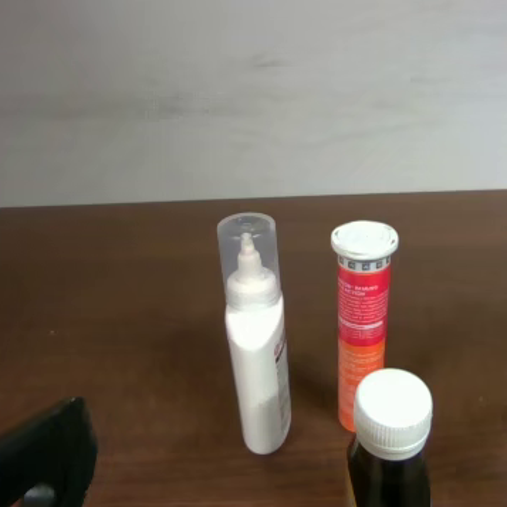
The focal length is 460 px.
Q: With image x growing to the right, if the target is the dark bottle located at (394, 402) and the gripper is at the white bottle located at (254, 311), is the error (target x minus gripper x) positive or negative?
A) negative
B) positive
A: B) positive
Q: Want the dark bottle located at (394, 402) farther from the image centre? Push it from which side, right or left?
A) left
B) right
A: A) left
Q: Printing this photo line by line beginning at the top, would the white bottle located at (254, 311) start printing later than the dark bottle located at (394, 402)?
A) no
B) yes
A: A) no
